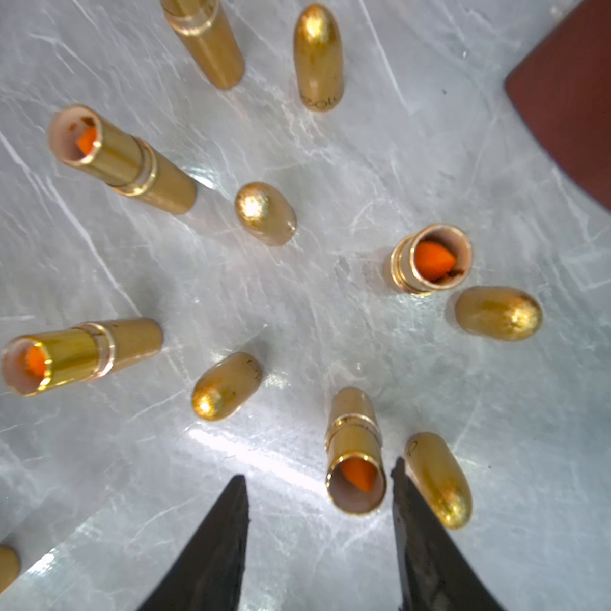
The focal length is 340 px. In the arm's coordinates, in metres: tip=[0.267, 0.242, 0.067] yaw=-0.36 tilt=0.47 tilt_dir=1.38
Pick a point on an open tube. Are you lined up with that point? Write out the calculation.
Open tube: at (356, 449)
Where the gripper would land: (323, 493)
Offset right in the image ≈ 0.008 m
Offset up in the image ≈ 0.013 m
Image right, in the arm's axes = (cos(yaw), sin(yaw)) = (cos(-0.36), sin(-0.36)) = (0.936, -0.352)
Image up, in the arm's axes = (-sin(yaw), cos(yaw)) = (0.352, 0.936)
Move = offset right × image right + offset up × image up = 0.008 × (0.936, -0.352) + 0.013 × (0.352, 0.936) = (0.012, 0.009) m
Target = tip + move = (0.267, 0.242) + (0.012, 0.009) = (0.279, 0.251) m
Length of the move = √(0.012² + 0.009²) = 0.015 m
Lined up (within 0.02 m)? 0.015 < 0.02, so yes
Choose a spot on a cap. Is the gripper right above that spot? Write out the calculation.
Cap: at (438, 478)
Where the gripper would land: (323, 493)
Offset right in the image ≈ 0.038 m
Offset up in the image ≈ -0.007 m (as if seen from straight overhead; perspective puts the point's pixel above the landing spot)
Image right, in the arm's axes = (cos(yaw), sin(yaw)) = (cos(-0.36), sin(-0.36)) = (0.936, -0.352)
Image up, in the arm's axes = (-sin(yaw), cos(yaw)) = (0.352, 0.936)
Move = offset right × image right + offset up × image up = 0.038 × (0.936, -0.352) + (-0.007) × (0.352, 0.936) = (0.033, -0.020) m
Target = tip + move = (0.267, 0.242) + (0.033, -0.020) = (0.300, 0.222) m
Length of the move = √(0.033² + (-0.020)²) = 0.039 m
Lined up (within 0.02 m)? 0.039 ≥ 0.02, so no
